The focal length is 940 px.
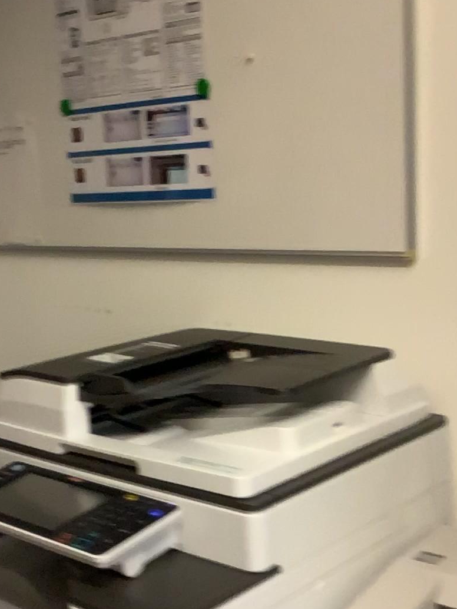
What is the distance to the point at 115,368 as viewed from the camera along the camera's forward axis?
5.12 ft

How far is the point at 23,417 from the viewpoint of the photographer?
148 cm

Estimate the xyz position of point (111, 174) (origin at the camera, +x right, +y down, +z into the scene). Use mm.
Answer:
(-245, -272, 1979)

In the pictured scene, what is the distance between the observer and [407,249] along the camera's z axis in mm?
1595

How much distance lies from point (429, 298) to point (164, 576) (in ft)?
2.20

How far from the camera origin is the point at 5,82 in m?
2.15

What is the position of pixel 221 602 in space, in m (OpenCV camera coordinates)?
(-0.01, 0.37, 1.17)

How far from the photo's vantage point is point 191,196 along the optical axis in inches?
73.3

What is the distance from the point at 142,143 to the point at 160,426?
673mm

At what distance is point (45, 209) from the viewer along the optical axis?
2.13 meters

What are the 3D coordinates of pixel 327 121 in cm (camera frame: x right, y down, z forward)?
(17, -31, 164)

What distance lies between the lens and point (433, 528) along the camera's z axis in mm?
1534

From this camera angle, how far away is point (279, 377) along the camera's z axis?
1.49 meters

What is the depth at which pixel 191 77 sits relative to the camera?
1810mm
